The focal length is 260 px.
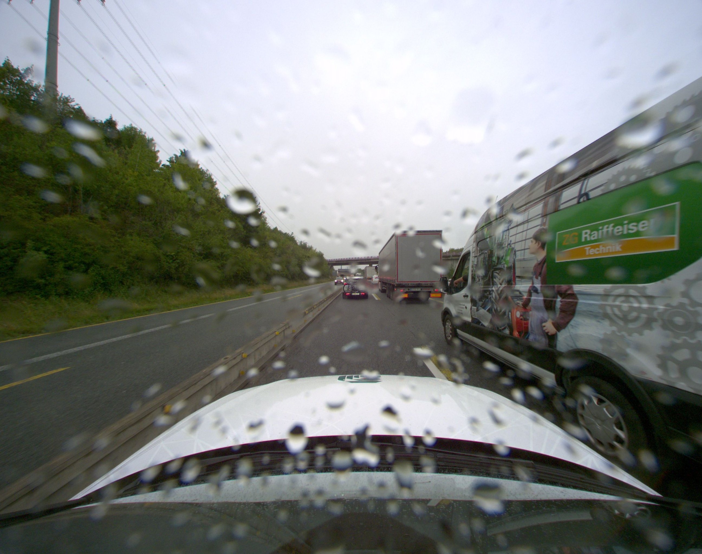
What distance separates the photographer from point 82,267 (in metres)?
11.9

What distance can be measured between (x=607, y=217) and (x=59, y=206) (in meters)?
23.3

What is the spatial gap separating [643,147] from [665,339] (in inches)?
50.3

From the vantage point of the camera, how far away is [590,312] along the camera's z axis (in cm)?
216

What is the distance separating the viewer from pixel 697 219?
4.88 ft

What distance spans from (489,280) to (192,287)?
22.1m

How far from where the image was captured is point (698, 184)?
1504mm

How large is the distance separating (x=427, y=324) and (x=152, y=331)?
8170 mm

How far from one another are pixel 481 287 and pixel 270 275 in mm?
36978

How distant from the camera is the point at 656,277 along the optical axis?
168 centimetres

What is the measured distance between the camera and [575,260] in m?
2.30

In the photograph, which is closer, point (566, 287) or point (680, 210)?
point (680, 210)

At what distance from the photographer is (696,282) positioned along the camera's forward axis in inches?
58.2

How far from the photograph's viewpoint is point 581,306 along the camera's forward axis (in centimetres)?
225

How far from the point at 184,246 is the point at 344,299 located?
12.5m

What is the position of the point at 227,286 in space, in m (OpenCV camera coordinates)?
(-12.50, 1.01, 25.50)

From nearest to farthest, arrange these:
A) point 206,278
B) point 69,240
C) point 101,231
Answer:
point 69,240 < point 101,231 < point 206,278

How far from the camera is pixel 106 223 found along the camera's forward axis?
15647mm

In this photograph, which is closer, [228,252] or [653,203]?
[653,203]

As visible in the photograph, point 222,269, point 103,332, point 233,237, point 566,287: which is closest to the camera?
point 566,287

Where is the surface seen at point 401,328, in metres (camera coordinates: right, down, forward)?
(1.34, 1.52, 7.64)

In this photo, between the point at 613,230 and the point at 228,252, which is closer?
the point at 613,230

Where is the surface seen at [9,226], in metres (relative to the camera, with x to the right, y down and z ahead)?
(-13.30, -1.86, 10.09)
